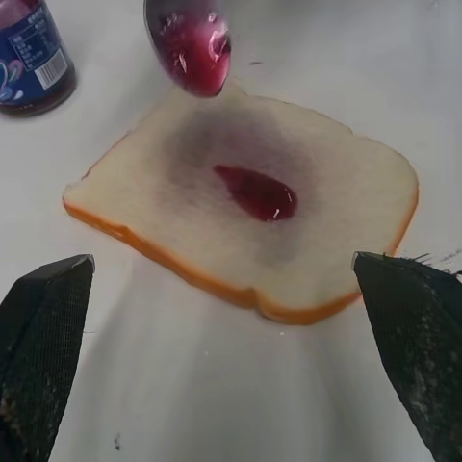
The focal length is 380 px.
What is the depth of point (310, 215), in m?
0.145
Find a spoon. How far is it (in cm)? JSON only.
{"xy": [188, 29], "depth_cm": 11.6}
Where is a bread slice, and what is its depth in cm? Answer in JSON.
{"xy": [156, 194], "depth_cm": 16.1}
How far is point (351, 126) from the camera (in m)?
0.185
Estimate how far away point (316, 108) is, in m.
0.195
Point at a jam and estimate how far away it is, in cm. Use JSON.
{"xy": [263, 196], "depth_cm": 15.3}
